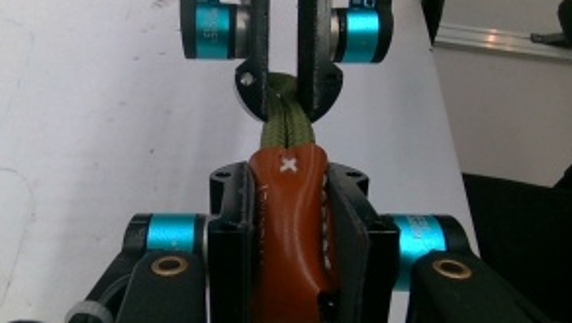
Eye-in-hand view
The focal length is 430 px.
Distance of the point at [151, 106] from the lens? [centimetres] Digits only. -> 28.1
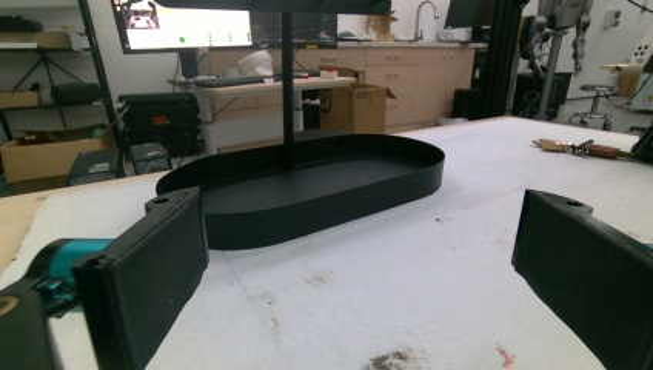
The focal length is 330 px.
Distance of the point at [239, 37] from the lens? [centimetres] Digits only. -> 164.4
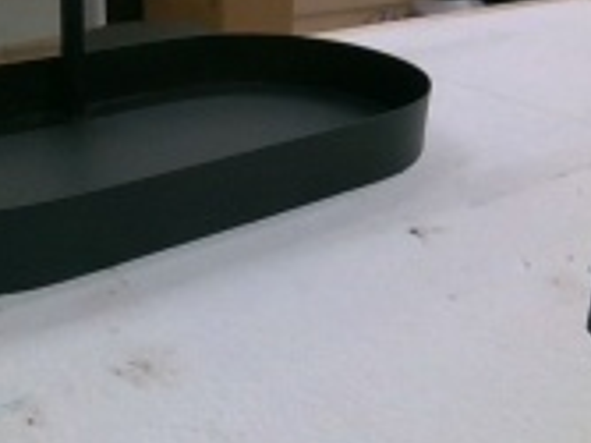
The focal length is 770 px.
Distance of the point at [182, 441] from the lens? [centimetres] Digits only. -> 18.5
